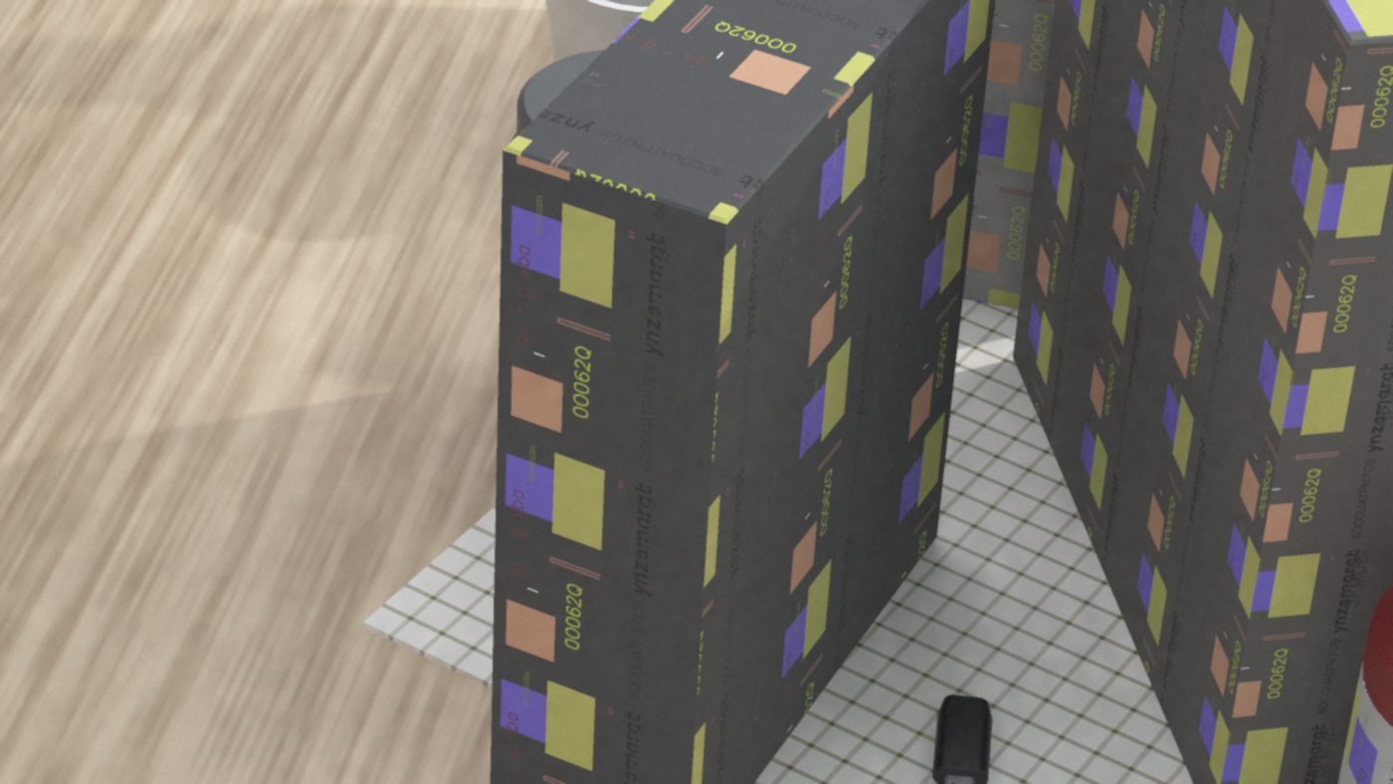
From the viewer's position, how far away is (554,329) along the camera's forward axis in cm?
95.7

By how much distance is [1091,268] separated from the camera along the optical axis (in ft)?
3.727

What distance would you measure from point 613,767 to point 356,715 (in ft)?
0.303

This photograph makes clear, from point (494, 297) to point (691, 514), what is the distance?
290 mm

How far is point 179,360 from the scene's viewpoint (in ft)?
3.980

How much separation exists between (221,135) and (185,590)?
0.763 ft

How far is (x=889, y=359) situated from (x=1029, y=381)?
6.31 inches

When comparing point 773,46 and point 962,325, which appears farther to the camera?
point 962,325

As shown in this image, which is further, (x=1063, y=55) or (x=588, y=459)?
(x=1063, y=55)

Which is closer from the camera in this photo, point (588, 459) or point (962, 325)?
point (588, 459)

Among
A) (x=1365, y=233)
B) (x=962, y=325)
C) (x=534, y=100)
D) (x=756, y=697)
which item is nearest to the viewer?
(x=1365, y=233)

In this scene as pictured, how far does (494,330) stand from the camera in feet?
4.044

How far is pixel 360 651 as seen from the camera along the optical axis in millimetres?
1110

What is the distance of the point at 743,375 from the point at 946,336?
157 mm

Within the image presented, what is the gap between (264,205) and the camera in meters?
1.281

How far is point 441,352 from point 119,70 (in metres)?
0.192

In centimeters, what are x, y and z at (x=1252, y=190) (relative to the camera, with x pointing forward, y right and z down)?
(98.9, 13.9, -5.1)

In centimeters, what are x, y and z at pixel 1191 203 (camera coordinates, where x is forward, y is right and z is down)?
(103.9, 13.0, -5.0)

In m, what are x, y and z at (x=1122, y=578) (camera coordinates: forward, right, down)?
(1.130, 0.122, 0.053)

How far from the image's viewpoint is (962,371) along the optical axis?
122.4 centimetres

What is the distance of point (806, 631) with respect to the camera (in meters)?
1.070

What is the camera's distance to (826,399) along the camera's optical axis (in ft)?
3.353

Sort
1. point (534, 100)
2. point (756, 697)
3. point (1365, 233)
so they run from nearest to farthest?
1. point (1365, 233)
2. point (756, 697)
3. point (534, 100)
